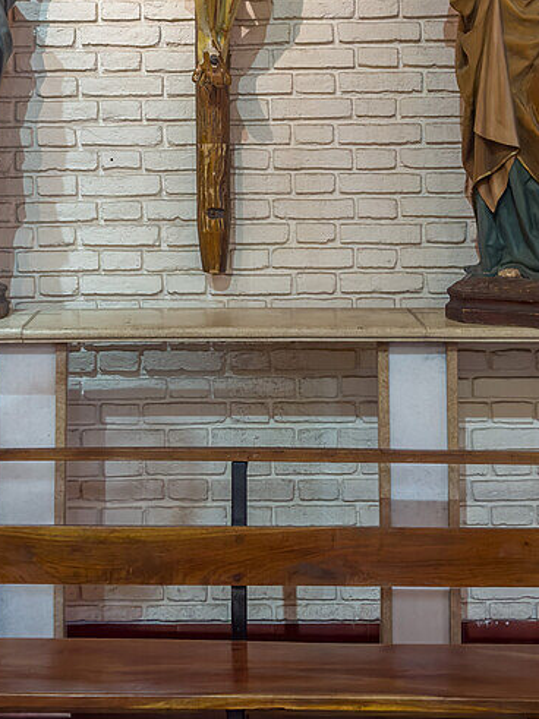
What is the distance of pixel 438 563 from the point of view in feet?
9.15

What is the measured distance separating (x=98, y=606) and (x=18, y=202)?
116 centimetres

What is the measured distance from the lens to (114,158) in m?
3.57

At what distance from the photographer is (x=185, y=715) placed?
132 inches

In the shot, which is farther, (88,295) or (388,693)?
(88,295)

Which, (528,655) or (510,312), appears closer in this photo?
(528,655)

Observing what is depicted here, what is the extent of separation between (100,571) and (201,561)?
22cm

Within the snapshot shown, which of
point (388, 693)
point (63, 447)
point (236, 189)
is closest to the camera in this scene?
point (388, 693)

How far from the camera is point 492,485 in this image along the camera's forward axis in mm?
3721

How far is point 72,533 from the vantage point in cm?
277

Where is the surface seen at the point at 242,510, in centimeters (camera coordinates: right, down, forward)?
(-6, 32, 281)

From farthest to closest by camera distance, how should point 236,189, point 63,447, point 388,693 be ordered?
point 236,189, point 63,447, point 388,693

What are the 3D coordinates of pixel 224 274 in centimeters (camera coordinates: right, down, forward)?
(-13, -24, 362)

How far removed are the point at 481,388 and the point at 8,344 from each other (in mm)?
1354

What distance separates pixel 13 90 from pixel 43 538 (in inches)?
54.4

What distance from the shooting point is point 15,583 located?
113 inches

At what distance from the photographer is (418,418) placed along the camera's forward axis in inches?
126

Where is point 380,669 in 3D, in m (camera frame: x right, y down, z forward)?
(0.21, 0.60, 2.60)

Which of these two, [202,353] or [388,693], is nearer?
[388,693]

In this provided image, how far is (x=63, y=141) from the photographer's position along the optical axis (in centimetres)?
355

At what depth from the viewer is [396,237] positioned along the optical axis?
3.61 m

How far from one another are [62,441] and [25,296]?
631 mm

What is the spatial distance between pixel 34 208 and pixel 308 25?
36.6 inches
